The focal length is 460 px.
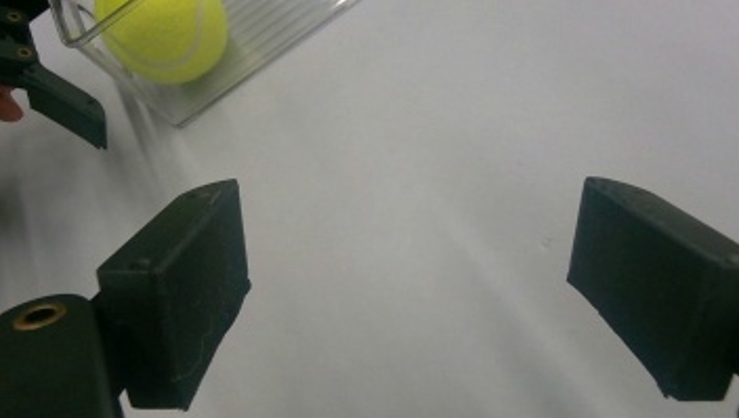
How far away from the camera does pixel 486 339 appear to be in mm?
170

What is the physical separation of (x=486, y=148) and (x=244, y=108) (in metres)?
0.141

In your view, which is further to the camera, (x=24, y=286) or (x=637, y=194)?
(x=24, y=286)

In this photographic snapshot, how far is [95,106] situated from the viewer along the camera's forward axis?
8.33 inches

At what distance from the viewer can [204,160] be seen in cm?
25.7

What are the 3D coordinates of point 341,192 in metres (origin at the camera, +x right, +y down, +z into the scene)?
(-0.013, -0.008, 0.219)

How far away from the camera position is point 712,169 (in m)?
0.171

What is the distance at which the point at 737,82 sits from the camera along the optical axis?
18.1 centimetres

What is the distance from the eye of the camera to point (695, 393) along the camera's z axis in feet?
0.238

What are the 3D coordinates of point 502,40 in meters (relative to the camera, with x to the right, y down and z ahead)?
(0.067, -0.084, 0.228)

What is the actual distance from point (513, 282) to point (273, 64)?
0.188 m

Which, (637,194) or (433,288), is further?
(433,288)

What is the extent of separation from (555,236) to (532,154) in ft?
0.128

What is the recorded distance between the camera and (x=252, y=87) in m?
0.270

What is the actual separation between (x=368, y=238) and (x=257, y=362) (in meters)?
0.072

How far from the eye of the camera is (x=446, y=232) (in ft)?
0.636

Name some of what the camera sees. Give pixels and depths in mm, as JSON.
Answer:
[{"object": "tennis ball", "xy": [160, 19], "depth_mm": 231}]

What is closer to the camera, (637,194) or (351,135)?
(637,194)
